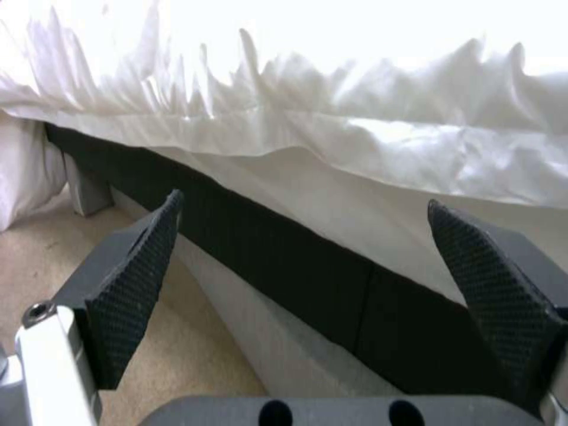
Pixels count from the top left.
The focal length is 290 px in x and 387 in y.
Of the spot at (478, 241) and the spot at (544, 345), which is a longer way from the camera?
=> the spot at (478, 241)
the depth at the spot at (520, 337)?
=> 7.7 cm
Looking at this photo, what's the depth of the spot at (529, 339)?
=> 7.4 cm
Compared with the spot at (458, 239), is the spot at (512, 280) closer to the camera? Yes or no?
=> yes
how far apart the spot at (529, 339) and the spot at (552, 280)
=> 1.3 cm
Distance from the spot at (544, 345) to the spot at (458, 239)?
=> 3.6 cm
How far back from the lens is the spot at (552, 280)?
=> 7.6 cm
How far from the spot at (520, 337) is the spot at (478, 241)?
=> 2.4 cm
